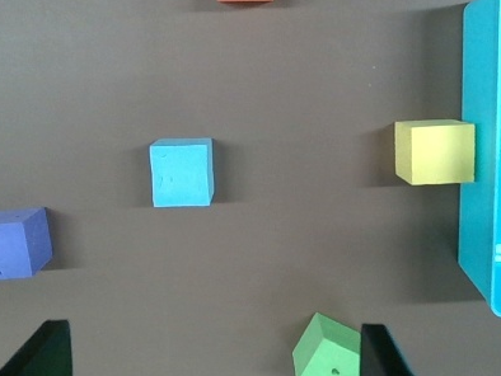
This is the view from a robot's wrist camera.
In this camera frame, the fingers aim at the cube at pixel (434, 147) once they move up.
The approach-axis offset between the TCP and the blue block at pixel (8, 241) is 33.6cm.
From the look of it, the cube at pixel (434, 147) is 48.7cm from the camera.
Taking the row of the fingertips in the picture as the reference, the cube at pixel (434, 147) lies above it.
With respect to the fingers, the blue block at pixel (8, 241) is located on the left.
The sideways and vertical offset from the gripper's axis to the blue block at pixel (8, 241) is 23.7cm to the left and 6.8cm down.
